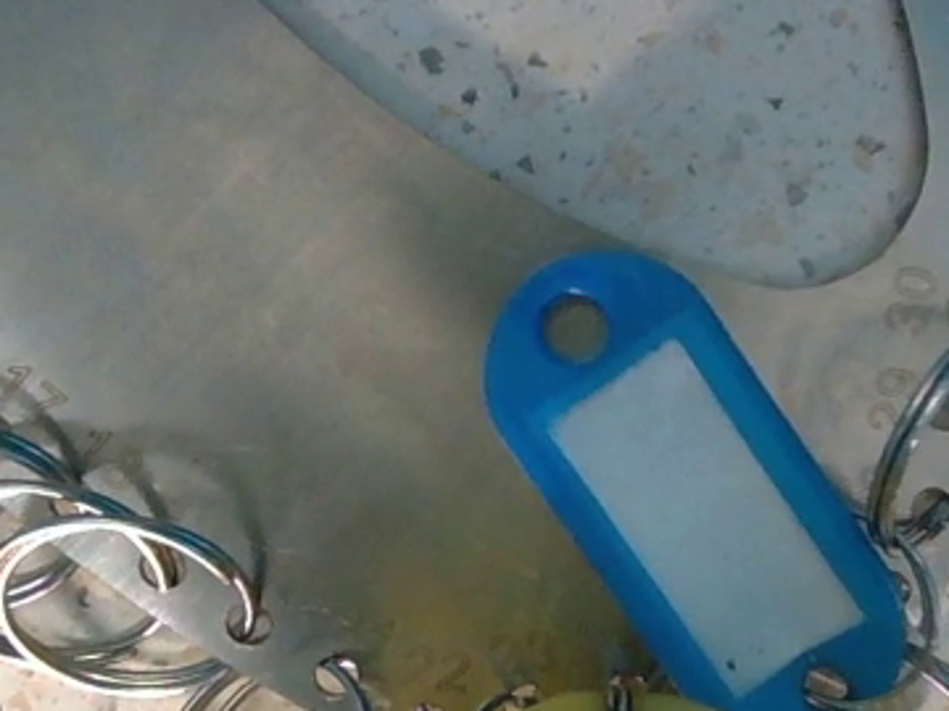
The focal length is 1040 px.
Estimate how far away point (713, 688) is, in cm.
9.5
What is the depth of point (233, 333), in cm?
9.6
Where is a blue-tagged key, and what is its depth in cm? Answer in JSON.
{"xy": [626, 398], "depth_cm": 9.1}
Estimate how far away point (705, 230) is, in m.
0.096
